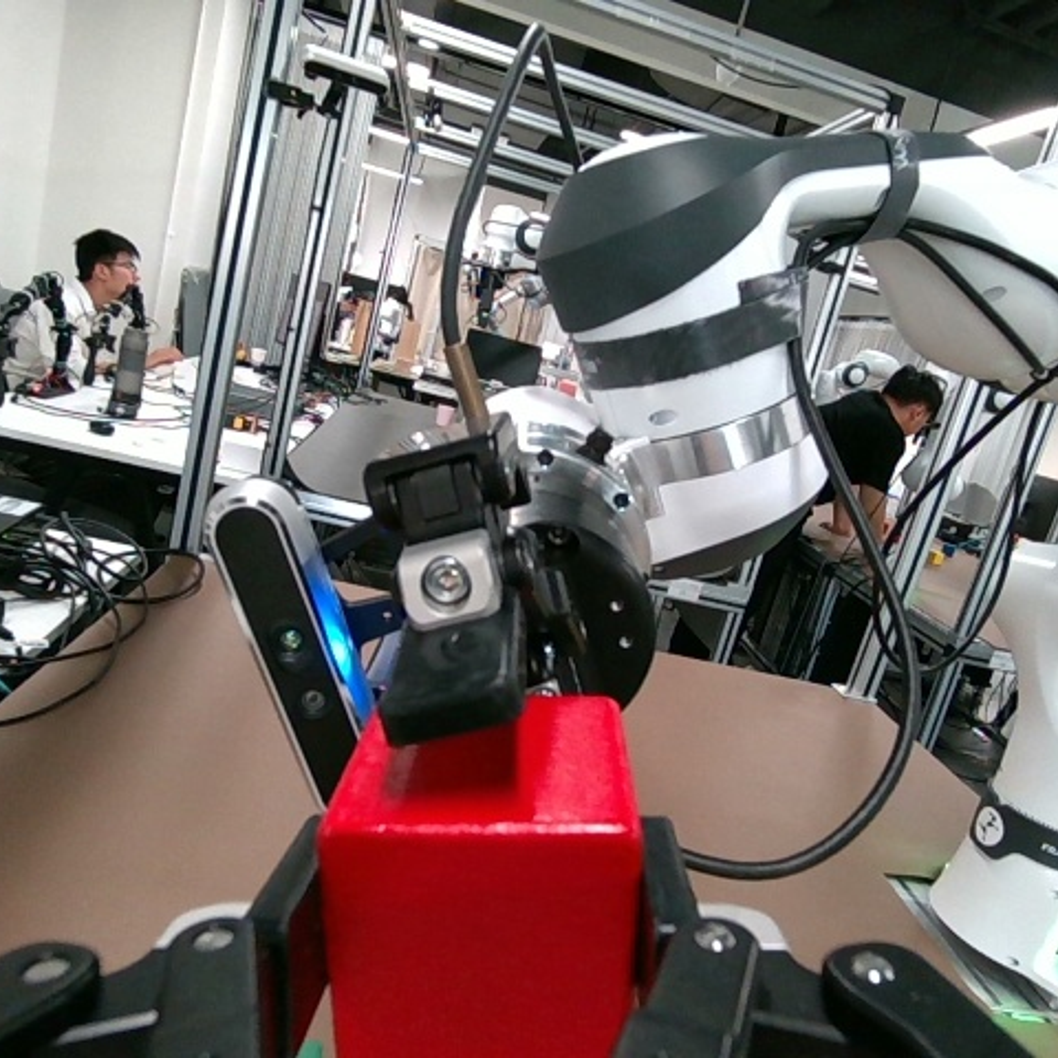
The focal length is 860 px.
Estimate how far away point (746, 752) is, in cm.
118.4
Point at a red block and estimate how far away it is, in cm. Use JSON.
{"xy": [477, 854], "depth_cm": 12.6}
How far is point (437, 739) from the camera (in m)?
0.136
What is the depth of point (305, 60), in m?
1.189
